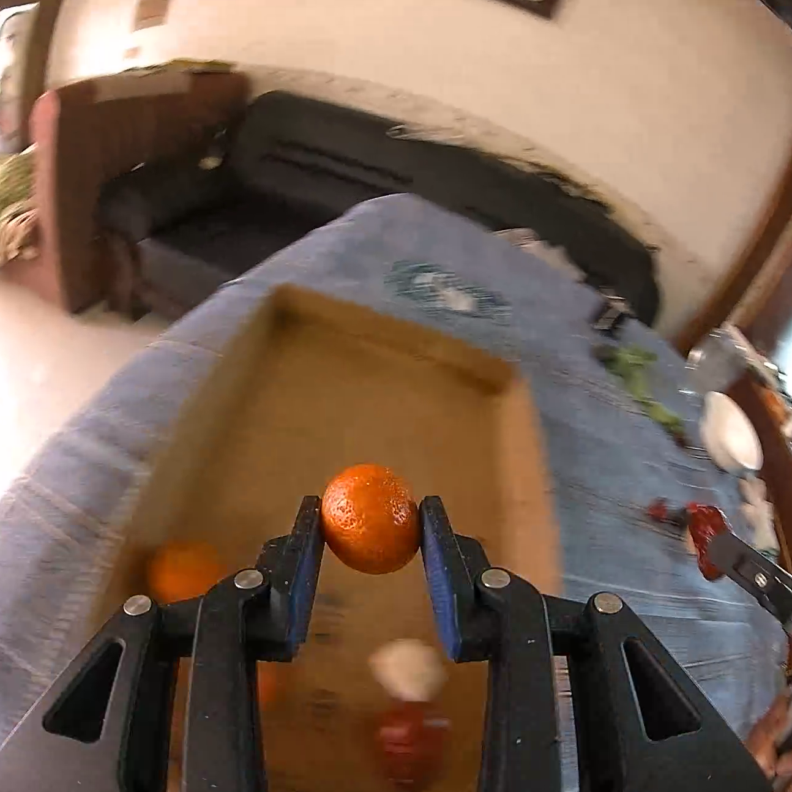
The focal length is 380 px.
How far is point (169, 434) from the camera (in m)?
0.162
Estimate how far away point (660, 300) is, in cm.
127.8
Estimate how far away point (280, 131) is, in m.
1.148
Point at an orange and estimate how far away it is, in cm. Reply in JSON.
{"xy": [368, 508], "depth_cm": 10.6}
